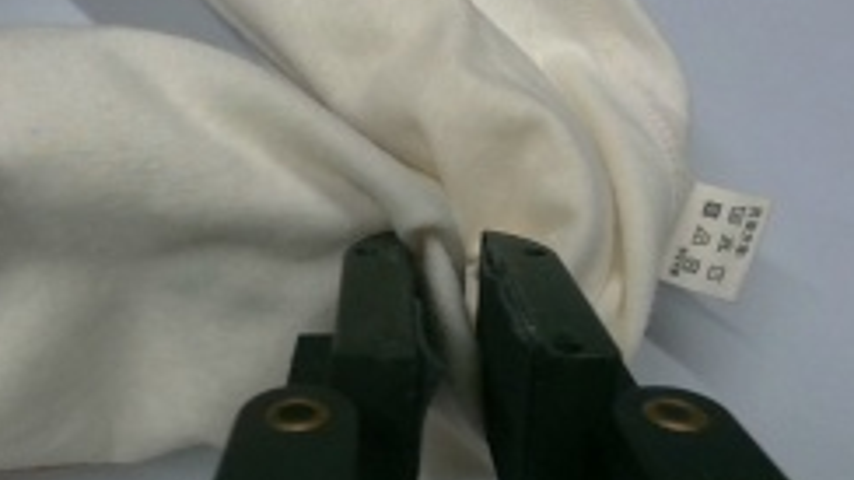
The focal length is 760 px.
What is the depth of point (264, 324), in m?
0.112
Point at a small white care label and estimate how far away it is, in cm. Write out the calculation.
Location: (715, 243)
Endpoints: (679, 227), (754, 255)
Size in the image = sqrt((754 - 679)**2 + (255 - 227)**2) = 80 px
Physical size ~ 1.1 cm
Depth = focal length * physical size / size in the image = 760 * 1.1 / 80 = 10.5 cm
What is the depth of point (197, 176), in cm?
9.7
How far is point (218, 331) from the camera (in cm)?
11.1
